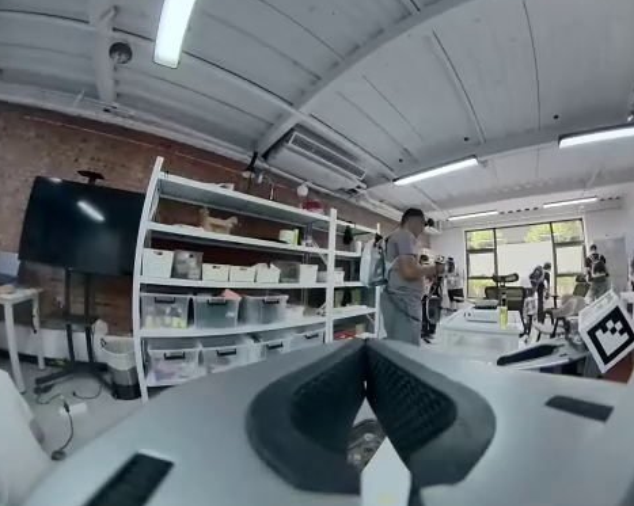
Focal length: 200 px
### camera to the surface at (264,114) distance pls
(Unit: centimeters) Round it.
Approximately 210 cm.

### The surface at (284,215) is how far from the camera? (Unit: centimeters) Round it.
Approximately 250 cm.

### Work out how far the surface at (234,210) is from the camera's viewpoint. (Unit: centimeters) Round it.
Approximately 248 cm.

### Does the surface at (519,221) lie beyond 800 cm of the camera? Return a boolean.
False

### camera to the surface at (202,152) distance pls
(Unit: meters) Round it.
Approximately 2.30 m.

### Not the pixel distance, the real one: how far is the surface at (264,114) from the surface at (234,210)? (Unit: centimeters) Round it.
Approximately 119 cm.

